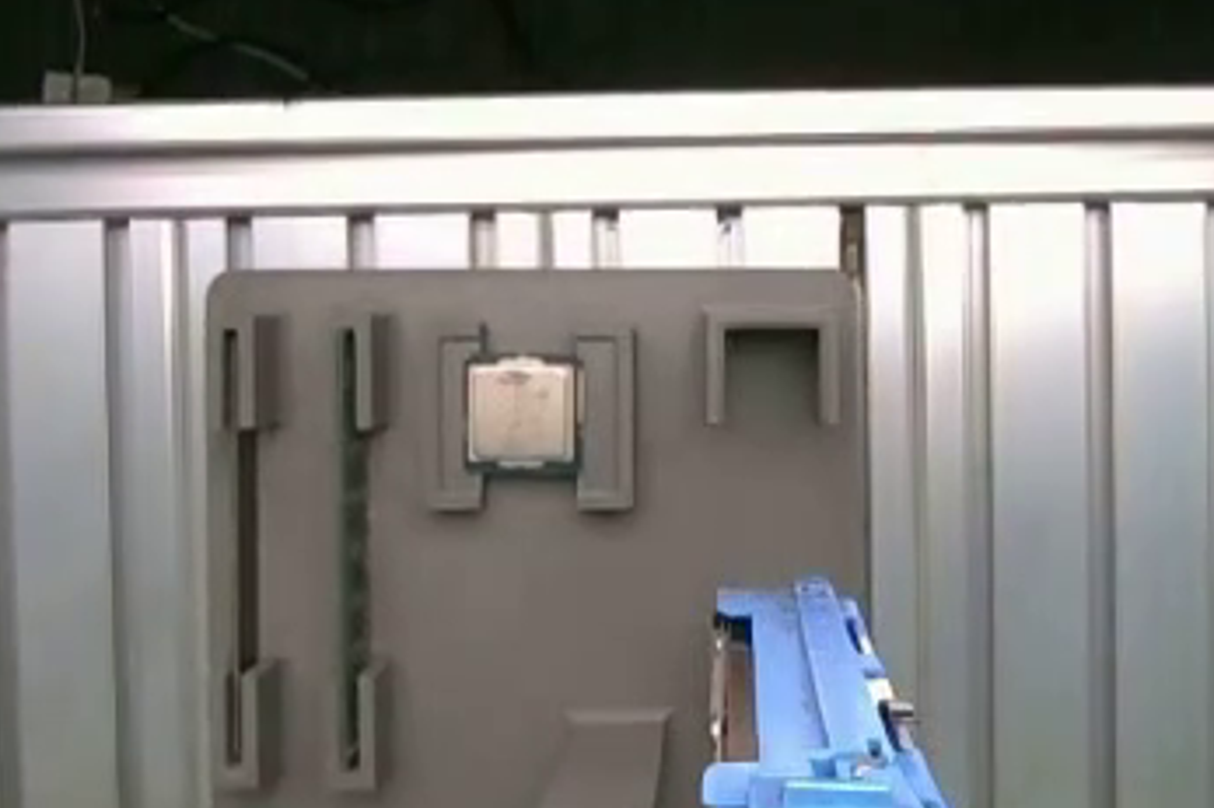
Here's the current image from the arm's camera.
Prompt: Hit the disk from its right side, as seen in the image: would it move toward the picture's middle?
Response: yes

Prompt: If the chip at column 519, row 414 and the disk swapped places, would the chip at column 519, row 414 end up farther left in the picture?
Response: no

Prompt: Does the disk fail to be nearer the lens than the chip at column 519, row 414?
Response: no

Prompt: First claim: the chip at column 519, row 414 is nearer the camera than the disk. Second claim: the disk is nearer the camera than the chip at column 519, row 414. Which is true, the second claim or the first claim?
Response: the second claim

